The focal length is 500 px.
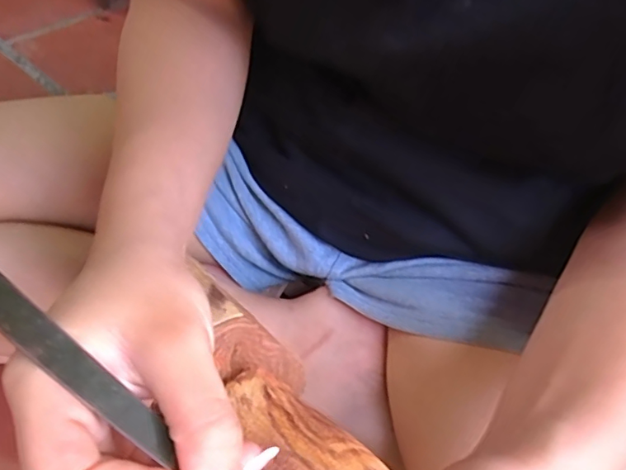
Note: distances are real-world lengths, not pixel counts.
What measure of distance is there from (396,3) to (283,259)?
0.196 meters

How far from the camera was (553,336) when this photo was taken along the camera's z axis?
262mm

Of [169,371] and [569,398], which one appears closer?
[169,371]

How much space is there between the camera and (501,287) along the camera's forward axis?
341mm

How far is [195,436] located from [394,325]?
0.221 meters

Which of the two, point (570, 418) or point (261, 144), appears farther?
point (261, 144)

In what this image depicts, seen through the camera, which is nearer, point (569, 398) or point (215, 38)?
point (569, 398)

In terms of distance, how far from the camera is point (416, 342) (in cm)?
33.4

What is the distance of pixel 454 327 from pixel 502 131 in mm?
120

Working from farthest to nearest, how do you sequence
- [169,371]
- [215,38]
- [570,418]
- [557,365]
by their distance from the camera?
[215,38] > [557,365] > [570,418] > [169,371]

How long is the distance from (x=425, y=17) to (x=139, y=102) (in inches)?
5.61

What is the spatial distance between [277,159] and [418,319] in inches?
5.58

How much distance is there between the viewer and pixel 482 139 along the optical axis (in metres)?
0.283

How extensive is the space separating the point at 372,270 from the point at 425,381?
87 millimetres

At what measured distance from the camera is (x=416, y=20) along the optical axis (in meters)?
0.240

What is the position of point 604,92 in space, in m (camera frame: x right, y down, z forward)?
(0.110, -0.053, 0.233)

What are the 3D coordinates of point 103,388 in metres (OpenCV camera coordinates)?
(-0.064, 0.047, 0.141)

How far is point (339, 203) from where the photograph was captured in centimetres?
35.2

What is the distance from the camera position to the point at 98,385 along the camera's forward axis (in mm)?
141

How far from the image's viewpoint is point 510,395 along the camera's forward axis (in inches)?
9.63

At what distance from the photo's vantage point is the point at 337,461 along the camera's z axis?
17.0 cm

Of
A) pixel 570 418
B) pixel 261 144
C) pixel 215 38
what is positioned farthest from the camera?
pixel 261 144

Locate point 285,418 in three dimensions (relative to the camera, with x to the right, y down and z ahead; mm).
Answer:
(-11, 70, 185)
